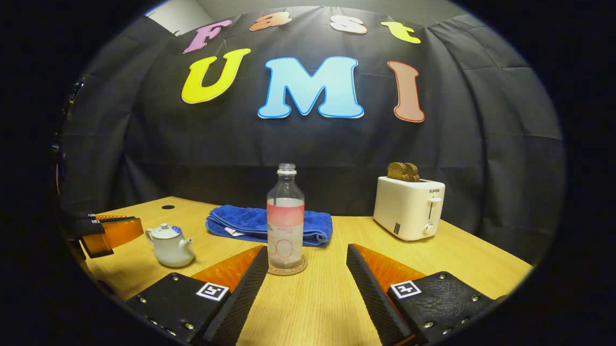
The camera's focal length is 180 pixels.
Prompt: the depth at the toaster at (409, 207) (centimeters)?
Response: ~32 cm

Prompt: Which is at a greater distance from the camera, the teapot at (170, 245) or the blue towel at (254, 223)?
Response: the blue towel

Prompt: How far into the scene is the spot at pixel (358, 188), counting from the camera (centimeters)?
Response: ~53 cm

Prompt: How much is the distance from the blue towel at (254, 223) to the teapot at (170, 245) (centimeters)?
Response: ~22 cm

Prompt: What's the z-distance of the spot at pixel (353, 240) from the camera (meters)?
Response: ~0.37 m

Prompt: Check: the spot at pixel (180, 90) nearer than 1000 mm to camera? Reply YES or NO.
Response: YES

